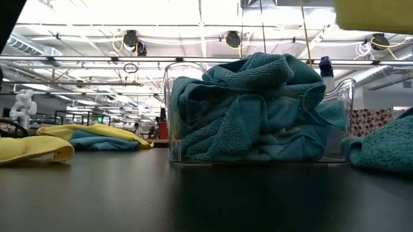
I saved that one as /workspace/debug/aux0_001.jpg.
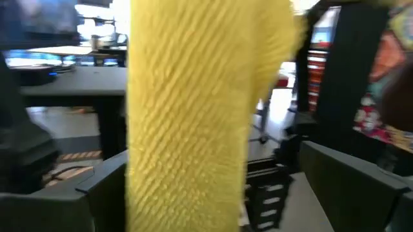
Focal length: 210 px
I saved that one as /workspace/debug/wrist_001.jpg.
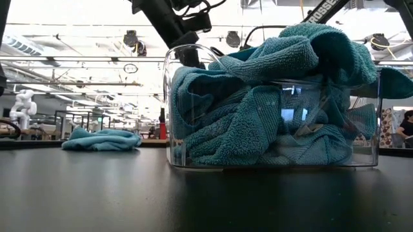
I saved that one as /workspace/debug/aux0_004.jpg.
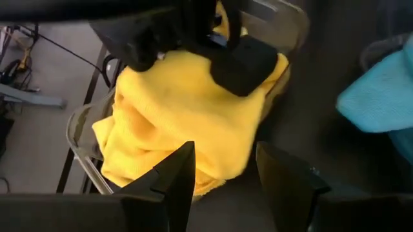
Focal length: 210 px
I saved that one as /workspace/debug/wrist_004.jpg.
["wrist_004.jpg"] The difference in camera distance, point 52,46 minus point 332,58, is 190.2 cm.
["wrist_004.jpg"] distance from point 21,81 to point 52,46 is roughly 47.4 cm
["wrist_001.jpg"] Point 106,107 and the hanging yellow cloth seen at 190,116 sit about 73.4 cm from each other.
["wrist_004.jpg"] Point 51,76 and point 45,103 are 36.2 cm apart.
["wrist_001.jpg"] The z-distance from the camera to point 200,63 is 5.9 cm.
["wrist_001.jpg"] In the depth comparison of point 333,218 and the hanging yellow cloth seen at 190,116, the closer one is the hanging yellow cloth seen at 190,116.
